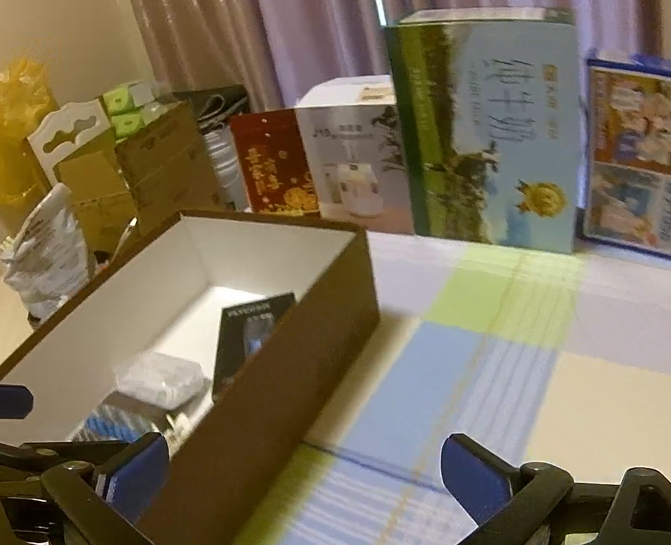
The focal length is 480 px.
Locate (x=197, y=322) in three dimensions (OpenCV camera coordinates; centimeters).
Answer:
(-16.1, 5.6, 54.8)

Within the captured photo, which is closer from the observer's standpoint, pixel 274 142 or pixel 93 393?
pixel 93 393

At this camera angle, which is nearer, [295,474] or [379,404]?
[295,474]

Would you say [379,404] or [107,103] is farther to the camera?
[107,103]

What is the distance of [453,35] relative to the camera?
43.0 centimetres

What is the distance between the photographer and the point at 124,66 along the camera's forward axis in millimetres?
1767

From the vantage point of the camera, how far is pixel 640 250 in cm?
49.8

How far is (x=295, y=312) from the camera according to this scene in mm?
352

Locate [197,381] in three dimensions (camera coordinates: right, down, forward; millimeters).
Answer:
(-132, 104, 446)

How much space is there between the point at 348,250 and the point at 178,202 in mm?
1050

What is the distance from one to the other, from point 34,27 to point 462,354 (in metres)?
1.822

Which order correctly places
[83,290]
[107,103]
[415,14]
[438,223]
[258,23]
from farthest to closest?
[258,23] > [107,103] > [438,223] > [415,14] > [83,290]

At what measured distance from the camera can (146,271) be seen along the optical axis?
50.9 centimetres

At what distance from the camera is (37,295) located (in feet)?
3.484

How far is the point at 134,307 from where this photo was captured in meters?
0.500

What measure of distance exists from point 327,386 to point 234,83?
1.568 metres

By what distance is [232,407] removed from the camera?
301 millimetres

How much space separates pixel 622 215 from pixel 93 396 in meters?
0.625

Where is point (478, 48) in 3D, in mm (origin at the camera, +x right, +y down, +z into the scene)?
(142, -223, 429)

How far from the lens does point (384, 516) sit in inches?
12.63

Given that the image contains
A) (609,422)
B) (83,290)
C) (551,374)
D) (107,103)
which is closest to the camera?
(609,422)

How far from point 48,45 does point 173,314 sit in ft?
5.053

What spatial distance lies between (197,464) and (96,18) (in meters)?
1.949
